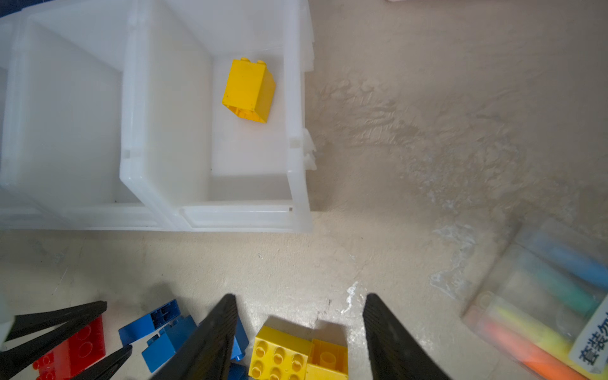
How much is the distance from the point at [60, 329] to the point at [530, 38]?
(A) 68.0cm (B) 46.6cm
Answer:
(B) 46.6cm
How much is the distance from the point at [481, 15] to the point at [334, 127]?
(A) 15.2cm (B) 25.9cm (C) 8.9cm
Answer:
(A) 15.2cm
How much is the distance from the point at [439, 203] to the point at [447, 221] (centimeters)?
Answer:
1.5cm
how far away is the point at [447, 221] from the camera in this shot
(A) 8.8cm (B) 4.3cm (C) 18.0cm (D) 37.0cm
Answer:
(C) 18.0cm
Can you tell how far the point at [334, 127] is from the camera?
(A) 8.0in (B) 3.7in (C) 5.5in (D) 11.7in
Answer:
(A) 8.0in
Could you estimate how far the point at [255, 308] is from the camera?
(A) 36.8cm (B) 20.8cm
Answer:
(B) 20.8cm
